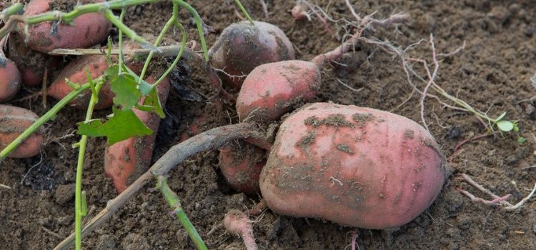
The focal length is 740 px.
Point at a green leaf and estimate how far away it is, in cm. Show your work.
Position in the image: (115, 127)
Edges: (78, 129), (149, 128)
Size in pixels = sqrt((149 - 78)**2 + (129 - 128)**2) = 71 px
Actual size ~ 6.1 cm
Depth = focal length * actual size / size in pixels = 740 * 6.1 / 71 = 63.6 cm
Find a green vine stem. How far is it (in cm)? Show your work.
Position in the image: (177, 56)
Edges: (156, 85), (185, 29)
Size in pixels = sqrt((185 - 156)**2 + (85 - 29)**2) = 63 px
Actual size ~ 5.7 cm
Depth = focal length * actual size / size in pixels = 740 * 5.7 / 63 = 67.0 cm
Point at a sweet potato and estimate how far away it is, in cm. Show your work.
Position in the image: (351, 167)
Edges: (267, 163), (444, 171)
Size in pixels = sqrt((444 - 267)**2 + (171 - 163)**2) = 177 px
Actual size ~ 16.3 cm
Depth = focal length * actual size / size in pixels = 740 * 16.3 / 177 = 68.1 cm
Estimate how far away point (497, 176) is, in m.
0.77
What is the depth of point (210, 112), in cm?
78.7
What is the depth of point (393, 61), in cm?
87.1
